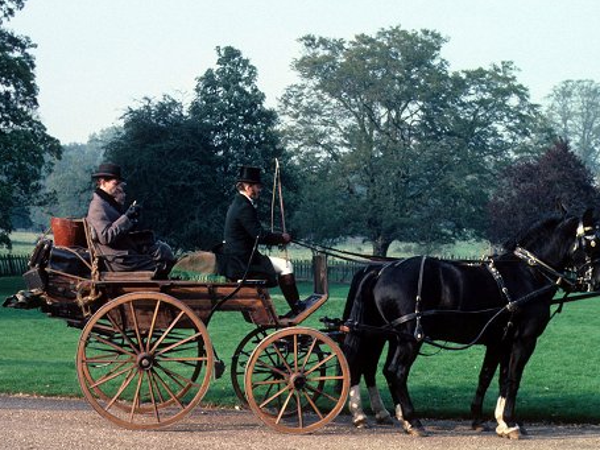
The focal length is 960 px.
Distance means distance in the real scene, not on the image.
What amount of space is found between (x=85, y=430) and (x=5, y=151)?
24865 mm

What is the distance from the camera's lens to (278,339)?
32.8ft

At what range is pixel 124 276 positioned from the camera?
33.1 ft

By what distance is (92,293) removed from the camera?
10.2m

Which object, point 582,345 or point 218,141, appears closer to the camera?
point 582,345

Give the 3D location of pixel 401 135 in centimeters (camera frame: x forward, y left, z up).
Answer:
(5952, -633, 559)

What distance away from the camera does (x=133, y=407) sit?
986 cm

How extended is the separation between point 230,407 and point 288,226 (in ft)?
134

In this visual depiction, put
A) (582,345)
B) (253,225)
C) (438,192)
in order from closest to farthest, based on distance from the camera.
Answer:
(253,225), (582,345), (438,192)

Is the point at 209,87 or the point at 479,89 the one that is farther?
the point at 479,89

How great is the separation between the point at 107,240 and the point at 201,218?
33.4 m

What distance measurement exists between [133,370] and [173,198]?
3404 centimetres

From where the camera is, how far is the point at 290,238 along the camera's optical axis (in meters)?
9.98

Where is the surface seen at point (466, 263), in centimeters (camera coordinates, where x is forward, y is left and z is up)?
(1070, -186, -43)

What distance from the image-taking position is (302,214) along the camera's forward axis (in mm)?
52941

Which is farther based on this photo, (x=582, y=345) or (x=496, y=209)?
(x=496, y=209)

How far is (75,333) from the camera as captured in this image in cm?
2049

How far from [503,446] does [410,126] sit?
168 feet

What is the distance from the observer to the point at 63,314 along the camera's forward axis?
34.7 ft

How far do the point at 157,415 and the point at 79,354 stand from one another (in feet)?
3.34

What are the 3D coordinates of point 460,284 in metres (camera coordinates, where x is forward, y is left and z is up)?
(10.28, -1.73, -0.64)

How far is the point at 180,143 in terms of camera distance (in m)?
44.0

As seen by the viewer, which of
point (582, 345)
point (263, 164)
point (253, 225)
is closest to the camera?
point (253, 225)
